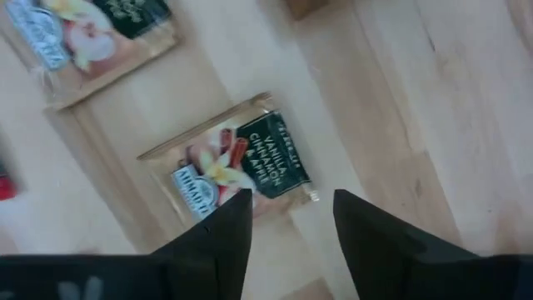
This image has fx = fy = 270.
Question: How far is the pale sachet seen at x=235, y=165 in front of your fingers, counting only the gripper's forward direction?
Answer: 3.6 centimetres

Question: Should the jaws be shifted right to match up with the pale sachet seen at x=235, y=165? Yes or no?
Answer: No

